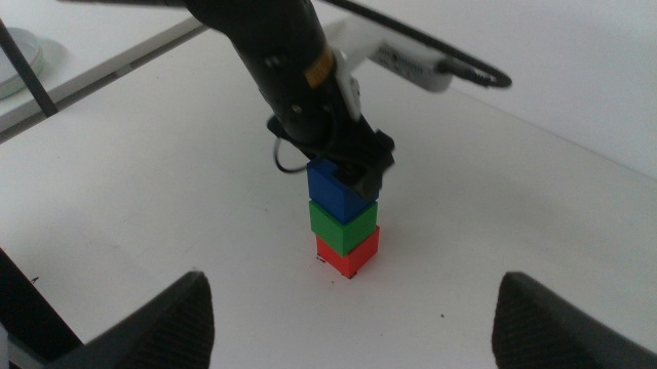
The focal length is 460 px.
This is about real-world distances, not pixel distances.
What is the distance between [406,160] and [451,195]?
79 mm

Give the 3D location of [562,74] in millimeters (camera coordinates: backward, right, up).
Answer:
(-583, 301, 141)

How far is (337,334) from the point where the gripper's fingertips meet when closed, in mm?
357

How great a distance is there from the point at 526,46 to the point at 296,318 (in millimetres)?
441

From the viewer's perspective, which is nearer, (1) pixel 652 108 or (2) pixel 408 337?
(2) pixel 408 337

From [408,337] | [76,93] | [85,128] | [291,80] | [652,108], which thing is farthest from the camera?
[76,93]

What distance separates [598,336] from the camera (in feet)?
0.268

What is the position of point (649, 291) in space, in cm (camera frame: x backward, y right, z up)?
(-47.7, 33.7, -10.8)

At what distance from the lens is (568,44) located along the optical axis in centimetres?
55.6

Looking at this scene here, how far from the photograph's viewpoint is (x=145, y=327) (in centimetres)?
8.7

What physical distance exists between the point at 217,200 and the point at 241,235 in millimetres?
66

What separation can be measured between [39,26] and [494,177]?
836 millimetres

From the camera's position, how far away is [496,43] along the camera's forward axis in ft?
2.033

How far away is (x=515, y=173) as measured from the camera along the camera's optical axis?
0.595m

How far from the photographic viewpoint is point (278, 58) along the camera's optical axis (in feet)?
0.794

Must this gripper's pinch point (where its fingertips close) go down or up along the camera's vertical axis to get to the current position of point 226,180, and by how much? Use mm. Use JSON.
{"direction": "up", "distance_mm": 40}

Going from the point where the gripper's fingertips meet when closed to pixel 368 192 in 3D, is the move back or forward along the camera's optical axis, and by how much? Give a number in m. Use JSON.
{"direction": "forward", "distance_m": 0.262}

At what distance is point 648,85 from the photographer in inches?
20.43

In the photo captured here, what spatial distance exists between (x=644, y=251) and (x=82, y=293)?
61.1 centimetres

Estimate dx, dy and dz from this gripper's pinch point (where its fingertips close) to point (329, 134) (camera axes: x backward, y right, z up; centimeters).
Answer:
(-19.2, -0.2, 6.7)

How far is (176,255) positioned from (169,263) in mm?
12

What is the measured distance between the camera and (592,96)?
0.573m

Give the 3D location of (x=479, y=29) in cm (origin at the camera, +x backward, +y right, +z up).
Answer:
(-62.4, 21.2, 21.1)

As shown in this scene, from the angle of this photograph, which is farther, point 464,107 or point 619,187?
point 464,107

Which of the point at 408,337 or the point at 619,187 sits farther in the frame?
the point at 619,187

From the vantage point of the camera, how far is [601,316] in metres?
0.460

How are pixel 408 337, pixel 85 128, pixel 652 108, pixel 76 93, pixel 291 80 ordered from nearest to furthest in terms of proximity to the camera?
pixel 291 80 → pixel 408 337 → pixel 652 108 → pixel 85 128 → pixel 76 93
